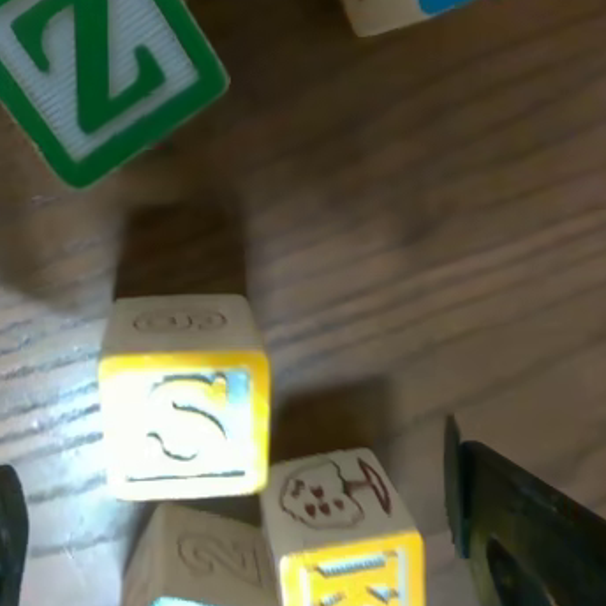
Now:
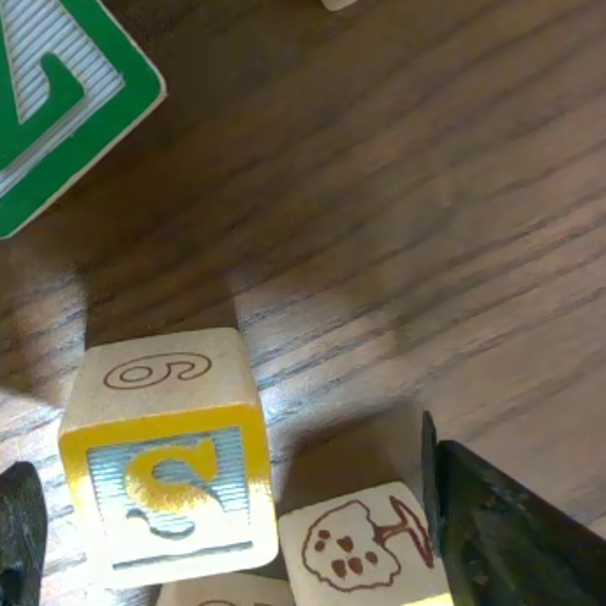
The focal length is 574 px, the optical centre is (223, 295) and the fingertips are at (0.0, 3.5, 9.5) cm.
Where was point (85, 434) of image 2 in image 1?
[120, 364]
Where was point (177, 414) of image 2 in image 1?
[198, 356]
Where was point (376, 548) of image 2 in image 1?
[343, 497]
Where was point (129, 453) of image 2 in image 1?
[155, 383]
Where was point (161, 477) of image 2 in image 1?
[179, 407]
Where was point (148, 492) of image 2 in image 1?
[167, 418]
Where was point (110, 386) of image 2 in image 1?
[139, 329]
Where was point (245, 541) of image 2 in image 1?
[239, 470]
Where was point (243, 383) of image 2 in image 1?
[254, 339]
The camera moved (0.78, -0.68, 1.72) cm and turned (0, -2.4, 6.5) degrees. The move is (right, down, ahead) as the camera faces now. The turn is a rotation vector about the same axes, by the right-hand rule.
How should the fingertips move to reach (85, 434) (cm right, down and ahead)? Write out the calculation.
In image 1: (120, 364)
Lens distortion: small
Without the rotation = (120, 364) rotated by (0, 2.4, -6.5) degrees = (153, 373)
Disparity in x = 153 - 85 = 68 px
Pixels from centre = 153 - 223 = -70 px
Depth = (focal length * move right - pixels from centre * move ahead) / disparity = (574 * 0.78 - (-70) * 1.72) / 68 = (447.72 - (-120.4)) / 68 = 568.12 / 68 = 8.4 cm
Right of the camera = (x - centre x) * depth / focal length = (85 - 223) * 8.4 / 574 = -2.0 cm
Down from the camera = (y - centre y) * depth / focal length = (434 - 295) * 8.4 / 574 = 2.0 cm
Offset = (right, down, depth) - fingertips = (-2.0, 2.0, 8.4) - (0.0, 3.5, 9.5) = (-2.0, -1.5, -1.1) cm
Between the fingers? maybe
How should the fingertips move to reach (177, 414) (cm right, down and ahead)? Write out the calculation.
In image 1: (198, 356)
Lens distortion: small
Without the rotation = (198, 356) rotated by (0, 2.4, -6.5) degrees = (229, 357)
Disparity in y = 357 - 414 = -57 px
Pixels from centre = 357 - 295 = 62 px
Depth = (focal length * move down - pixels from centre * move ahead) / disparity = (574 * (-0.68) - 62 * 1.72) / (-57) = (-390.32 - 106.64) / (-57) = -496.96 / (-57) = 8.7 cm
Right of the camera = (x - centre x) * depth / focal length = (177 - 223) * 8.7 / 574 = -0.7 cm
Down from the camera = (y - centre y) * depth / focal length = (414 - 295) * 8.7 / 574 = 1.8 cm
Offset = (right, down, depth) - fingertips = (-0.7, 1.8, 8.7) - (0.0, 3.5, 9.5) = (-0.7, -1.7, -0.8) cm
Between the fingers? no
